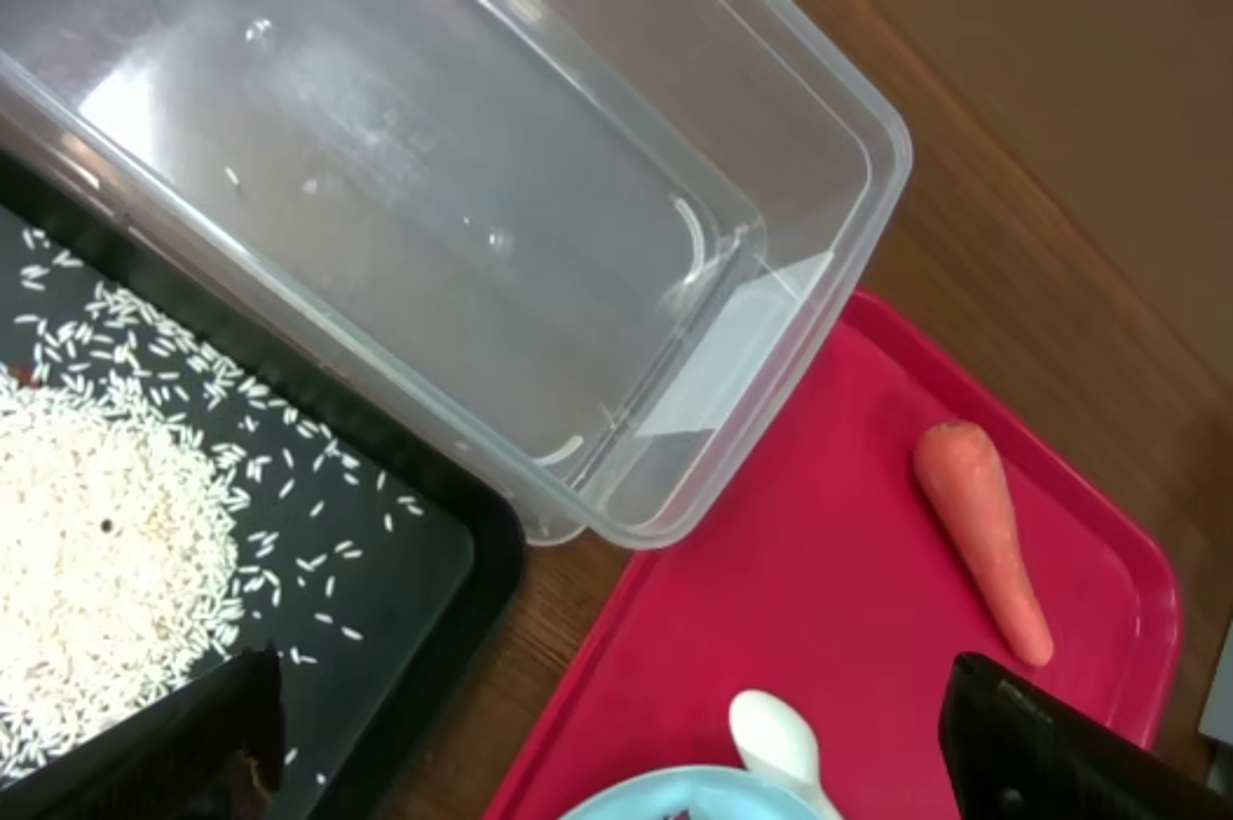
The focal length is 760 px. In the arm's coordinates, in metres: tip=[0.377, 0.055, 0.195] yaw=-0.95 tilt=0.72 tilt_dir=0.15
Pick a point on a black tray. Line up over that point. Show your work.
Black tray: pixel (425, 589)
Where the gripper would land: (413, 601)
Error right in the image ≈ 0.003 m
Error up in the image ≈ 0.005 m
Image right, in the arm's axes = (cos(yaw), sin(yaw)) = (cos(-0.95), sin(-0.95)) = (0.582, -0.813)
Image up, in the arm's axes = (-sin(yaw), cos(yaw)) = (0.813, 0.582)
Move = error right × image right + error up × image up = 0.003 × (0.582, -0.813) + 0.005 × (0.813, 0.582) = (0.006, 0.000) m
Goal = tip + move = (0.377, 0.055) + (0.006, 0.000) = (0.383, 0.055) m
Length of the move = √(0.006² + 0.000²) = 0.006 m
Lined up to begin with (within 0.02 m)? 0.006 < 0.02, so yes
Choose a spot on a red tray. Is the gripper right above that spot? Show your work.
Red tray: pixel (812, 605)
Where the gripper would land: (413, 601)
Error right in the image ≈ 0.177 m
Error up in the image ≈ -0.004 m
Image right, in the arm's axes = (cos(yaw), sin(yaw)) = (cos(-0.95), sin(-0.95)) = (0.582, -0.813)
Image up, in the arm's axes = (-sin(yaw), cos(yaw)) = (0.813, 0.582)
Move = error right × image right + error up × image up = 0.177 × (0.582, -0.813) + (-0.004) × (0.813, 0.582) = (0.100, -0.146) m
Goal = tip + move = (0.377, 0.055) + (0.100, -0.146) = (0.477, -0.091) m
Length of the move = √(0.100² + (-0.146)²) = 0.177 m
Lined up (within 0.02 m)? 0.177 ≥ 0.02, so no
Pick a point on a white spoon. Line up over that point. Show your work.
White spoon: pixel (770, 729)
Where the gripper would land: (413, 601)
Error right in the image ≈ 0.149 m
Error up in the image ≈ -0.055 m
Image right, in the arm's axes = (cos(yaw), sin(yaw)) = (cos(-0.95), sin(-0.95)) = (0.582, -0.813)
Image up, in the arm's axes = (-sin(yaw), cos(yaw)) = (0.813, 0.582)
Move = error right × image right + error up × image up = 0.149 × (0.582, -0.813) + (-0.055) × (0.813, 0.582) = (0.042, -0.153) m
Goal = tip + move = (0.377, 0.055) + (0.042, -0.153) = (0.419, -0.098) m
Length of the move = √(0.042² + (-0.153)²) = 0.159 m
Lined up to begin with (within 0.02 m)? 0.159 ≥ 0.02, so no
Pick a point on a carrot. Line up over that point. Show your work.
Carrot: pixel (957, 465)
Where the gripper would land: (413, 601)
Error right in the image ≈ 0.236 m
Error up in the image ≈ 0.060 m
Image right, in the arm's axes = (cos(yaw), sin(yaw)) = (cos(-0.95), sin(-0.95)) = (0.582, -0.813)
Image up, in the arm's axes = (-sin(yaw), cos(yaw)) = (0.813, 0.582)
Move = error right × image right + error up × image up = 0.236 × (0.582, -0.813) + 0.060 × (0.813, 0.582) = (0.186, -0.157) m
Goal = tip + move = (0.377, 0.055) + (0.186, -0.157) = (0.563, -0.102) m
Length of the move = √(0.186² + (-0.157)²) = 0.243 m
Lined up to begin with (within 0.02 m)? 0.243 ≥ 0.02, so no
